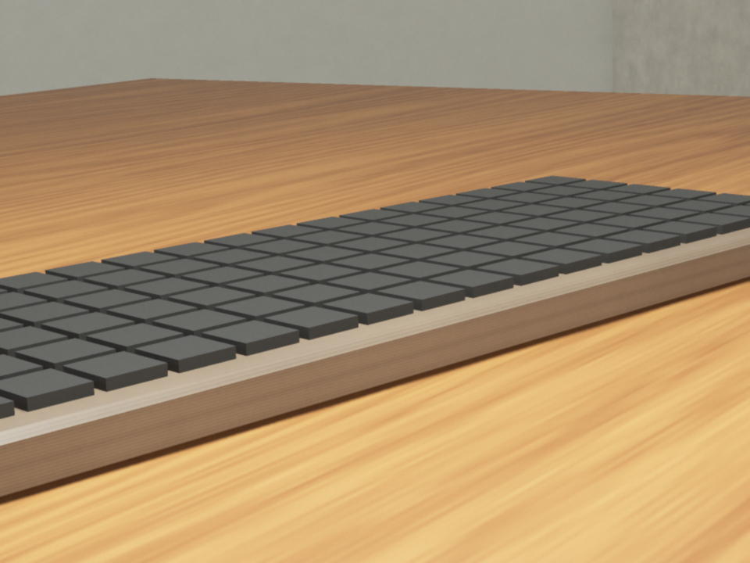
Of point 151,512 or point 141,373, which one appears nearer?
point 151,512

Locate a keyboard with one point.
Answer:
[332,313]

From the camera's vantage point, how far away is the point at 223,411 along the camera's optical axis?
1.114ft

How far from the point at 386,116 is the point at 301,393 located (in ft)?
2.15

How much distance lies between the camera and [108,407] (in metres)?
0.32

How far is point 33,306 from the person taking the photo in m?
0.40

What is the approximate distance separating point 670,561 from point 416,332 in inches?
4.92

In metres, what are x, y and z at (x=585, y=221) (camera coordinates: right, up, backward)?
(0.066, 0.019, -0.498)

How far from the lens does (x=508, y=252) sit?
0.45m

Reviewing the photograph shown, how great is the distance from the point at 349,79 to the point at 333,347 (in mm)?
3886

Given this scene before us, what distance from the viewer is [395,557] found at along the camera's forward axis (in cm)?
27.2

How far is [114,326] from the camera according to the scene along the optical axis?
1.230ft

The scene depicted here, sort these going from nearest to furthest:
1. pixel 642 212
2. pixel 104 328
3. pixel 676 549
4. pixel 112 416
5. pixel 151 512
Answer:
pixel 676 549, pixel 151 512, pixel 112 416, pixel 104 328, pixel 642 212

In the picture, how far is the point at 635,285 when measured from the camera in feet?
1.44

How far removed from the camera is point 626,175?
711 millimetres

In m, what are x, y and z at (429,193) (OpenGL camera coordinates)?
(0.023, 0.038, -0.676)

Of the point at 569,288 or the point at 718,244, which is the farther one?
the point at 718,244

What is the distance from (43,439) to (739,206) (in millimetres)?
284
